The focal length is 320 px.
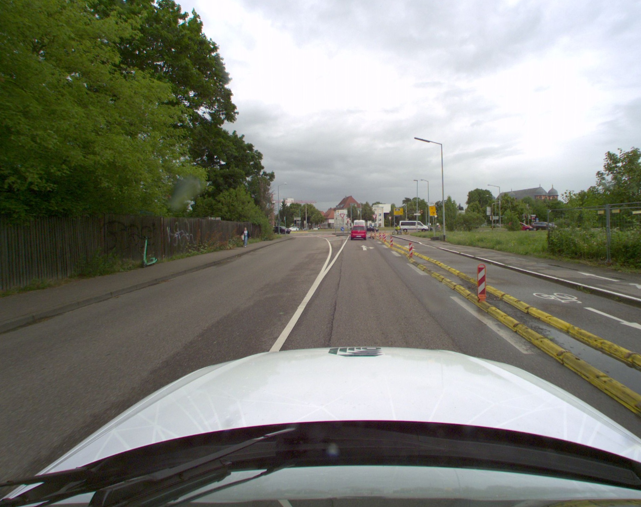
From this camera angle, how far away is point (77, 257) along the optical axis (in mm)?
10681

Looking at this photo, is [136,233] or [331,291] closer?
[331,291]

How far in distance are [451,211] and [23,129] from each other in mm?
50934

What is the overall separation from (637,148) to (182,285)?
864 inches

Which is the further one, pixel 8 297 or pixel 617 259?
pixel 617 259

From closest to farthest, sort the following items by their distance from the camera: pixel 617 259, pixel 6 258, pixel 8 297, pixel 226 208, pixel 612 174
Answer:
pixel 8 297 < pixel 6 258 < pixel 617 259 < pixel 612 174 < pixel 226 208

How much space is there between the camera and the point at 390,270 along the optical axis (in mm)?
10652

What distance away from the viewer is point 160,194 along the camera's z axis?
375 inches

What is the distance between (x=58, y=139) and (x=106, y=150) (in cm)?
193

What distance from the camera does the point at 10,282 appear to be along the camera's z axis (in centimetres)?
863

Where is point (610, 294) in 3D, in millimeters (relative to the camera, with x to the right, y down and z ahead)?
(6011, 846, 6216)

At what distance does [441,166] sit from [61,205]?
981 inches

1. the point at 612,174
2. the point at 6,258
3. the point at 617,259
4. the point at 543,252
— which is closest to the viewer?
the point at 6,258

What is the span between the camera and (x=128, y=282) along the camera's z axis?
972 centimetres

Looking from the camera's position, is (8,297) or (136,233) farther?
(136,233)

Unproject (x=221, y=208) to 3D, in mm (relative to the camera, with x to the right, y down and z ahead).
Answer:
(-10913, -5071, 36789)

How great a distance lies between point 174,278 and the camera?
11.2 meters

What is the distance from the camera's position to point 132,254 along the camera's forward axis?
13517 millimetres

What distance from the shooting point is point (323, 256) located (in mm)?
16589

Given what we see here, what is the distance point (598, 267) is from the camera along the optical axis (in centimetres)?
935

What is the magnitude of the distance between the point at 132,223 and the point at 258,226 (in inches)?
929

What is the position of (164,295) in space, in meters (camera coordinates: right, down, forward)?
(-3.65, 0.96, 8.14)

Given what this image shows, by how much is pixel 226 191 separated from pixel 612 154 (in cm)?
3854
